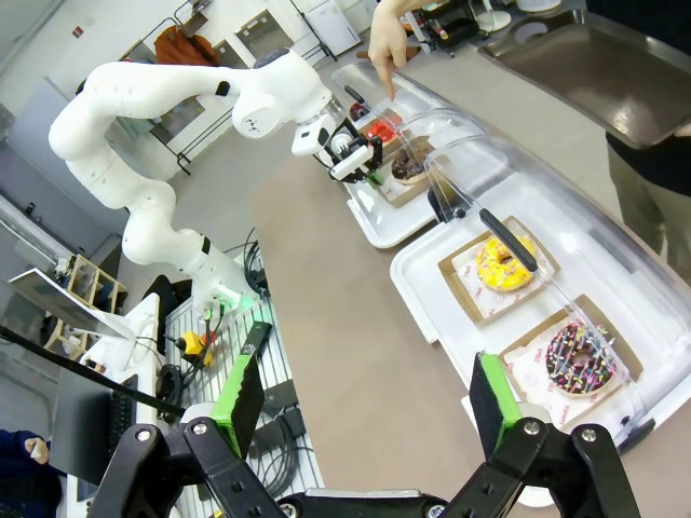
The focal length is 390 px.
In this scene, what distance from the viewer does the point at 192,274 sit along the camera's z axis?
39.14 inches

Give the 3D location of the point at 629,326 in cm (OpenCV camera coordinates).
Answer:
(36.5, 7.5, 40.5)

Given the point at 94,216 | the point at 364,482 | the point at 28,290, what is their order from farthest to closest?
the point at 94,216 > the point at 28,290 > the point at 364,482

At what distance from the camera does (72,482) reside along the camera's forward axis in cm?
95.3

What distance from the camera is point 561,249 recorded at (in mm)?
513

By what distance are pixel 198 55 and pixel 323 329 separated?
155.77 inches

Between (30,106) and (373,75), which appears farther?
(30,106)

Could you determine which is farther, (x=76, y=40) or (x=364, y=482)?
(x=76, y=40)

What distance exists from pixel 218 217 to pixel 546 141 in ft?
8.320

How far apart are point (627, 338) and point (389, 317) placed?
1.209ft

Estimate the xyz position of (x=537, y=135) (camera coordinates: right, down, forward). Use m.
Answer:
(1.054, -0.731, 1.898)

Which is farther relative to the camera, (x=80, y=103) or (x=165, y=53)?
(x=165, y=53)

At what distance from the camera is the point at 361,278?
0.710 m

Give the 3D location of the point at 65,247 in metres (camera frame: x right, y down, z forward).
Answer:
(-3.507, -0.252, 4.003)

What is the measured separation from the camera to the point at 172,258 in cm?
90.8

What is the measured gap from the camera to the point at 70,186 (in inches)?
150.09

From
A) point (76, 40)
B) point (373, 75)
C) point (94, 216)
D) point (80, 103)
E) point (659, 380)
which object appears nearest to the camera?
point (659, 380)

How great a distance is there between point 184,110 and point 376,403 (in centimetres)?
448.8

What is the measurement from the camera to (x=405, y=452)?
0.492 metres

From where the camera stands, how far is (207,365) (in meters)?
1.016

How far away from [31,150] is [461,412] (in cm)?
492.3

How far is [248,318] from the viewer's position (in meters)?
1.030

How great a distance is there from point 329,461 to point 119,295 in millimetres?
3513
